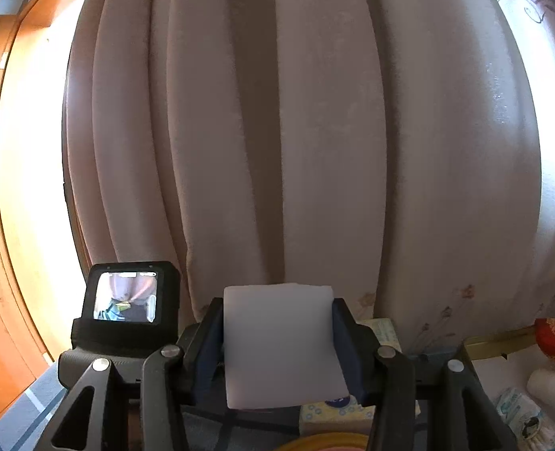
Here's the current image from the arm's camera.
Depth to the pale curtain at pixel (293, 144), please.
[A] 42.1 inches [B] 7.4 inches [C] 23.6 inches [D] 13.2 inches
[B]
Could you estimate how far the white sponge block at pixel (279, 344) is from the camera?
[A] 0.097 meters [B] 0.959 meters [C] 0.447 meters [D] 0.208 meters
[A]
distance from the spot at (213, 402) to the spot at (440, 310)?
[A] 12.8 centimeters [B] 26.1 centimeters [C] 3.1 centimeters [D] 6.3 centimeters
[B]
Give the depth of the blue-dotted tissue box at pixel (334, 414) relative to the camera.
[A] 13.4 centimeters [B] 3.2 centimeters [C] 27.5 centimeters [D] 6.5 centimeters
[A]
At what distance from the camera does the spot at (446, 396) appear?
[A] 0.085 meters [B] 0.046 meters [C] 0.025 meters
[B]
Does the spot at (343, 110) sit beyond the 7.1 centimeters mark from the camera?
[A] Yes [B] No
[A]
